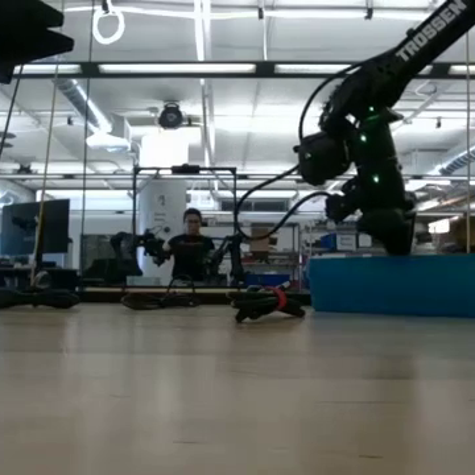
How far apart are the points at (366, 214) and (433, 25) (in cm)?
25.5
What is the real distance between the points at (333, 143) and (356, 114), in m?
0.054
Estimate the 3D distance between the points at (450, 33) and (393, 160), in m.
0.167
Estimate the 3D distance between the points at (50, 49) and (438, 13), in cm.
47.0
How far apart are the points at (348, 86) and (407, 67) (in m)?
0.075
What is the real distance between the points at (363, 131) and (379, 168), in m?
0.055
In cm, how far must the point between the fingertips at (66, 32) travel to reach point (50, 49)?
2.8
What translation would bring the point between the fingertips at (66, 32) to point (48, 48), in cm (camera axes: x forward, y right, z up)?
1.8, -2.4, -0.7
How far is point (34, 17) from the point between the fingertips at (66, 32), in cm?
3.5
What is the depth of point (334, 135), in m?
0.620
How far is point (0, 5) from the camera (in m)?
0.351
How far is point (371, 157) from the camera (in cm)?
58.4
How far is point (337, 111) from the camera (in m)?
0.598
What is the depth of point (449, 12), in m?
0.536
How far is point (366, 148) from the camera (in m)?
0.585
